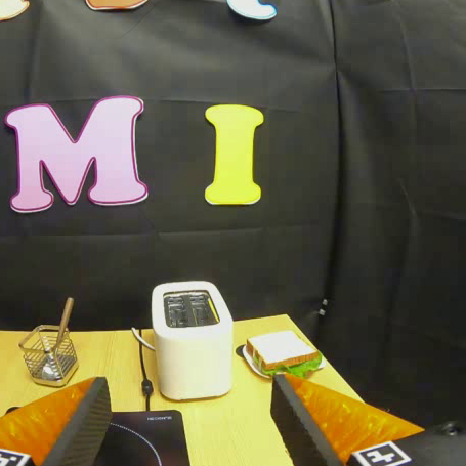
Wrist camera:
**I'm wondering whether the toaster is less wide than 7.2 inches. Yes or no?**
Yes

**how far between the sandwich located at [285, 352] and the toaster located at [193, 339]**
8.2 inches

